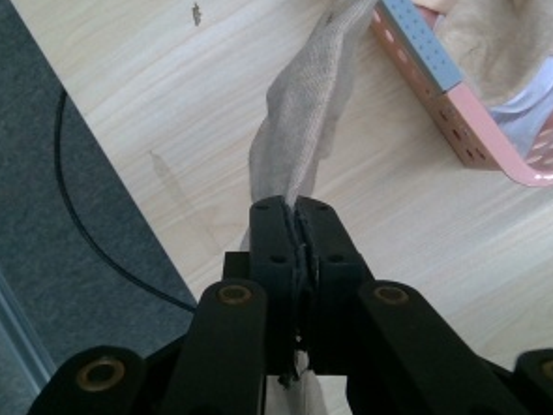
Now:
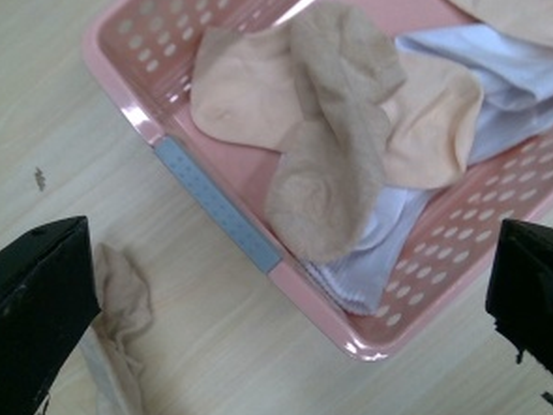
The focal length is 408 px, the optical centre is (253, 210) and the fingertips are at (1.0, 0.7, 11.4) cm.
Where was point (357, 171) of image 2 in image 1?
[539, 17]
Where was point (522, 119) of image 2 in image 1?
out of view
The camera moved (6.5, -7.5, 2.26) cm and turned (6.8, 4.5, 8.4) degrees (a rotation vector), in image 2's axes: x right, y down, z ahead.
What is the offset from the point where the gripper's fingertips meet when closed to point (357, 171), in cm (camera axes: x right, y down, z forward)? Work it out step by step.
Match in image 1: (539, 17)
Lens distortion: small
With the camera's turn undone = (539, 17) rotated by (-6.8, -4.5, -8.4) degrees = (457, 47)
Disparity in y = 47 - 171 = -124 px
Pixels from centre = 47 - 210 = -163 px
Depth = (focal length * move down - pixels from centre * move ahead) / disparity = (408 * (-7.5) - (-163) * 2.26) / (-124) = (-3060 - (-368.38)) / (-124) = -2691.62 / (-124) = 21.7 cm
Right of the camera = (x - centre x) * depth / focal length = (357 - 253) * 21.7 / 408 = 5.5 cm
Down from the camera = (y - centre y) * depth / focal length = (171 - 210) * 21.7 / 408 = -2.1 cm
From the fingertips = (right, down, depth) - fingertips = (5.5, -2.1, 21.7) - (1.0, 0.7, 11.4) = (4.5, -2.8, 10.3) cm
Is that point where the fingertips would close? no
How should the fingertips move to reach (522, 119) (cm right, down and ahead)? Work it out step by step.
Match in image 1: out of view, so can't triangulate
Depth ≈ 24.8 cm
Right of the camera ≈ 16.5 cm
Down from the camera ≈ -5.6 cm
From the fingertips = (right, down, depth) - fingertips = (16.5, -5.6, 24.8) - (1.0, 0.7, 11.4) = (15.5, -6.3, 13.4) cm
Is that point where the fingertips would close? no
